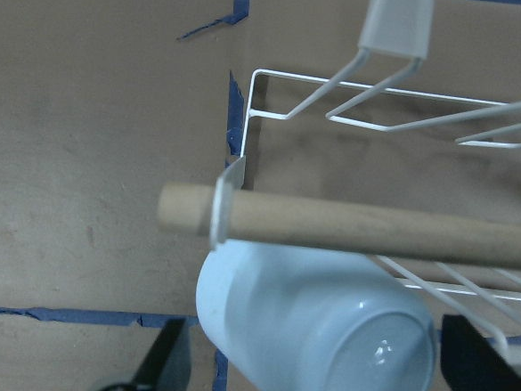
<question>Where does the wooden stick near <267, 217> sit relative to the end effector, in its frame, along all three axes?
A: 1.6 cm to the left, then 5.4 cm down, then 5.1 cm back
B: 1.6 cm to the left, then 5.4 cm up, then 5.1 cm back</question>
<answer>B</answer>
